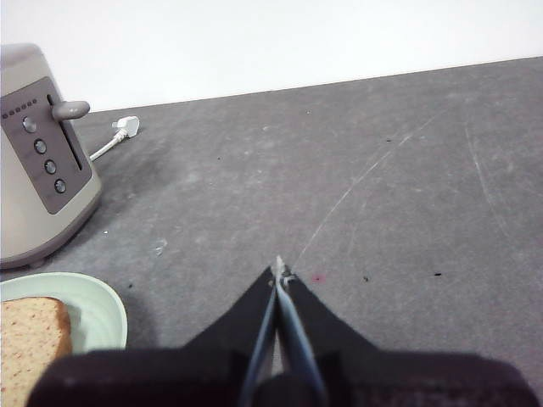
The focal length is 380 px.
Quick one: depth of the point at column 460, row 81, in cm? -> 64.6 centimeters.
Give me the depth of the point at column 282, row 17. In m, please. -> 0.702 meters.
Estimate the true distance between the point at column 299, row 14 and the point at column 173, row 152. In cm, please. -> 35.4 centimeters.
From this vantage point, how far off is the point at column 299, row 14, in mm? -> 698 millimeters.
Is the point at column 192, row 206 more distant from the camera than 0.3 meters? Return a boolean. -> True
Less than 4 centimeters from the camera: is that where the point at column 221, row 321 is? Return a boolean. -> False
